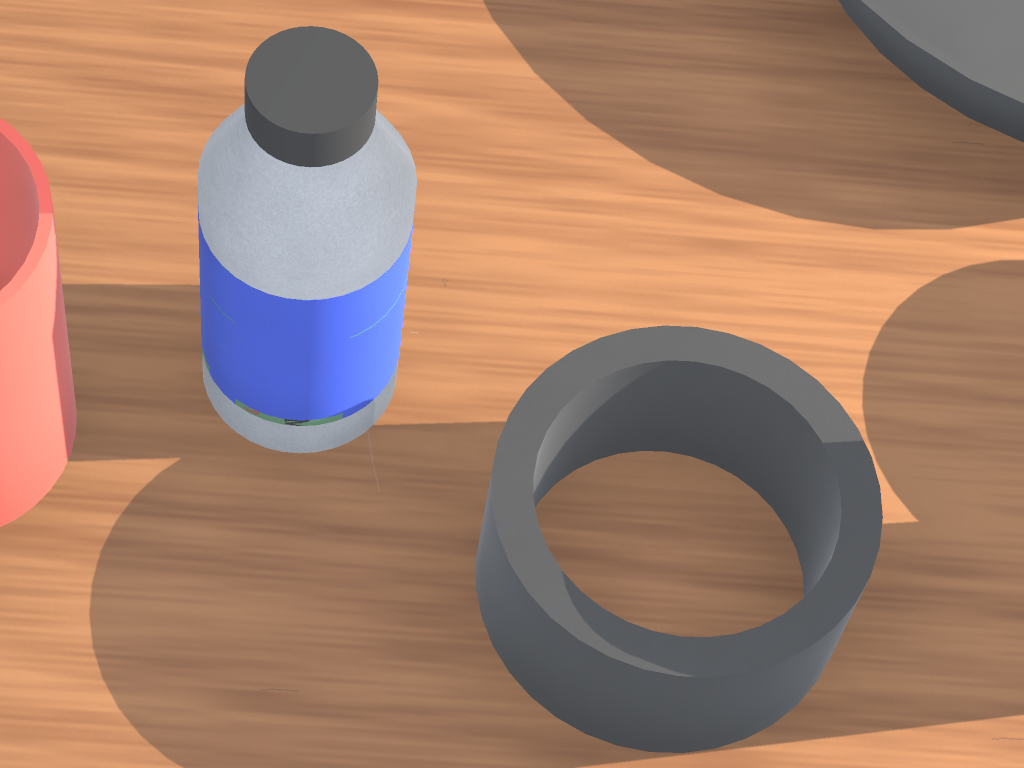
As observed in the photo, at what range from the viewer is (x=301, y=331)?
0.615 metres

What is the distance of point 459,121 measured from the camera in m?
0.727

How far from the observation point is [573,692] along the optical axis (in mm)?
621

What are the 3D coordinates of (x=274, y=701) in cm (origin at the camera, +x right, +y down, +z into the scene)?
(-5.9, 7.9, 63.4)

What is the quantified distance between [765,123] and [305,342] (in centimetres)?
18.3

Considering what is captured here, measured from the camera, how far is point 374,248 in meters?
0.595

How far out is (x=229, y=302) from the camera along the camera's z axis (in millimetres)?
616

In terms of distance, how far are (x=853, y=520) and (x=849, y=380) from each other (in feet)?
0.276

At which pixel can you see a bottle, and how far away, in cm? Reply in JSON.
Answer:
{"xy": [304, 246], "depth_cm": 58.8}

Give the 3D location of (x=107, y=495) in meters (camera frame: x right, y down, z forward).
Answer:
(-0.105, 0.029, 0.658)

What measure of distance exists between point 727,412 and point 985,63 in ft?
0.536

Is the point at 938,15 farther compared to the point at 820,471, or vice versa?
the point at 938,15

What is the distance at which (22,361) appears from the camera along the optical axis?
1.953 feet

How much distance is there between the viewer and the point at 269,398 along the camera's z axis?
2.118 ft

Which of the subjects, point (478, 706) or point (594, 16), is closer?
point (478, 706)

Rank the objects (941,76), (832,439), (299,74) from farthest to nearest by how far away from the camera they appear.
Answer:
(941,76) → (832,439) → (299,74)

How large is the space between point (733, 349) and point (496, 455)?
6.9 centimetres

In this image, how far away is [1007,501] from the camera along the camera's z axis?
0.682 metres
